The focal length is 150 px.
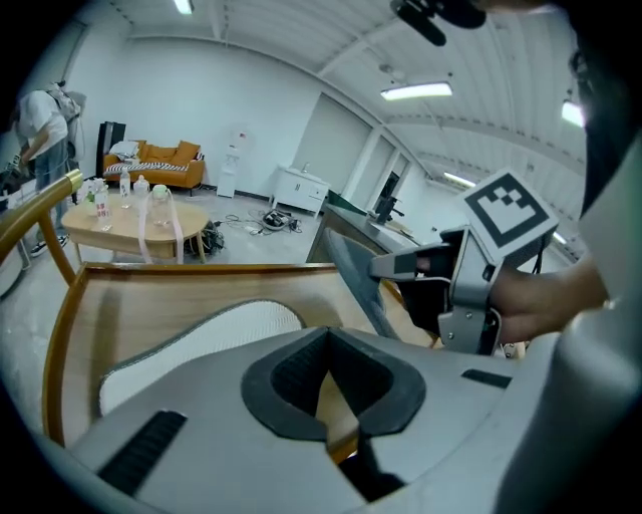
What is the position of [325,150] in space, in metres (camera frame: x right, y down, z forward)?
(0.022, -2.223, 2.860)

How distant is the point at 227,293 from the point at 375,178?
451.8cm

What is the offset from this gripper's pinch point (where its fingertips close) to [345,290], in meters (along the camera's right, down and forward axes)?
(0.040, 0.028, 0.226)

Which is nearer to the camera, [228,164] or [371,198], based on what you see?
[228,164]

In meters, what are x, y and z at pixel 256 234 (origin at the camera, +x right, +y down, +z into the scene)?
(-0.793, -0.234, 1.673)

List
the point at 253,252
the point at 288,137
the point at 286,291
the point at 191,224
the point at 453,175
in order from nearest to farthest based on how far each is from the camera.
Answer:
the point at 286,291, the point at 191,224, the point at 253,252, the point at 288,137, the point at 453,175

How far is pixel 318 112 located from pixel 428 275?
3.551m

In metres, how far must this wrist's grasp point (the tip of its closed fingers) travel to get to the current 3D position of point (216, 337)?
0.138

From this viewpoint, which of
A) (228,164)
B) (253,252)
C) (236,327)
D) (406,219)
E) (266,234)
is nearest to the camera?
(236,327)

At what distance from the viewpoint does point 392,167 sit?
3.674 metres

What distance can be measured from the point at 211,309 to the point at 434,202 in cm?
571.7

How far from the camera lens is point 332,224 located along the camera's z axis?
0.682 m

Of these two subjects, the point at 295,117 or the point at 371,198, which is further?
the point at 371,198

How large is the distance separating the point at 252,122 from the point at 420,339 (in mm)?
3287

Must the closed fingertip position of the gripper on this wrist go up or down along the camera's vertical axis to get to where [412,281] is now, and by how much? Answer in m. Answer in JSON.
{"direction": "up", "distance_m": 0.026}

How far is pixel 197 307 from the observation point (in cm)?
16.6

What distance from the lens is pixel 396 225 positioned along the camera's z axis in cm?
347.6

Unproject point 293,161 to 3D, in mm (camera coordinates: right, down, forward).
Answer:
(-622, -1874, 2735)

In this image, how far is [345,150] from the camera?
3028mm

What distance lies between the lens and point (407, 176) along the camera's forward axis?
3.971 metres

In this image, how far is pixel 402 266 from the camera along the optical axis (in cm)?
14.6

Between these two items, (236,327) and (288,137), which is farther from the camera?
(288,137)

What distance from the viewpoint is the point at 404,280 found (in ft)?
0.470

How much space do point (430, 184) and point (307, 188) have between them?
4.234 m

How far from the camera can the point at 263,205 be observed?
8.525 ft

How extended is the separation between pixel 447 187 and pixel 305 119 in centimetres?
444.3

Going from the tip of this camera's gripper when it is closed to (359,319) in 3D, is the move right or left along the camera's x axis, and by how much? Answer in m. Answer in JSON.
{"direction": "right", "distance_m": 0.061}
